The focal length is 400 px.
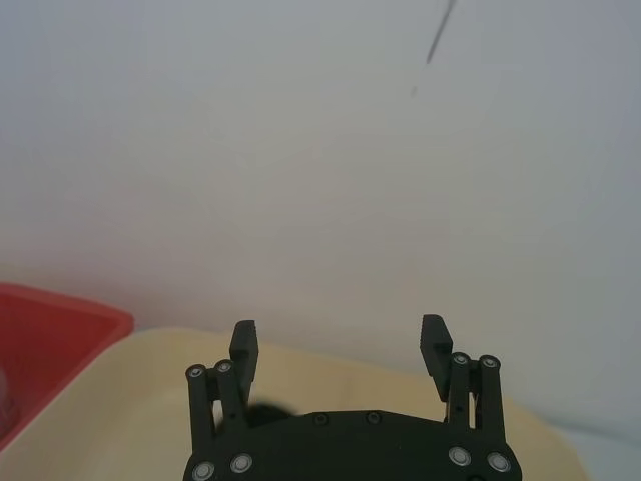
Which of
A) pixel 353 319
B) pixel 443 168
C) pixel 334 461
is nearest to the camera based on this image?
pixel 334 461

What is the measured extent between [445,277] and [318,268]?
10.6 cm

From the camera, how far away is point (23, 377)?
0.337 meters

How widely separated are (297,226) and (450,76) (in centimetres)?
16.2

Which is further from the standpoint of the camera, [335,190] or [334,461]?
[335,190]

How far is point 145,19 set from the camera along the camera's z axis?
0.276 m

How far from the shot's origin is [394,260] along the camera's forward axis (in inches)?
12.57

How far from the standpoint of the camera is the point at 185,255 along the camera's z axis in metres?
0.387

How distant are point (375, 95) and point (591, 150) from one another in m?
0.135

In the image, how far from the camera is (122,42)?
29.0 centimetres

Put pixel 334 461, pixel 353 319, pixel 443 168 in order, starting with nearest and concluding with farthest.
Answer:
1. pixel 334 461
2. pixel 443 168
3. pixel 353 319

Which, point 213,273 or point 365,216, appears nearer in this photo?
point 365,216

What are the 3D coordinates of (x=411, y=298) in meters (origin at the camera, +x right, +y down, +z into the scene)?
(0.075, 0.049, 0.333)

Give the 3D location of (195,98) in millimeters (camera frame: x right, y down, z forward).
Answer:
(-96, -108, 297)

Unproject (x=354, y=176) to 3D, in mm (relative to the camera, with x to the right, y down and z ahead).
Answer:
(23, -47, 292)

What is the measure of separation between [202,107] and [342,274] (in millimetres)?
175

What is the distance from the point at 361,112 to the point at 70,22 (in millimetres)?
231

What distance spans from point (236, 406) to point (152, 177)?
0.277 meters

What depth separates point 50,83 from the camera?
1.076 ft

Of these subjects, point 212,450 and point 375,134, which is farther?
point 375,134

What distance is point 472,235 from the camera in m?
0.287

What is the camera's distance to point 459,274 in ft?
1.009

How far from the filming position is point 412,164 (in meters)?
0.273
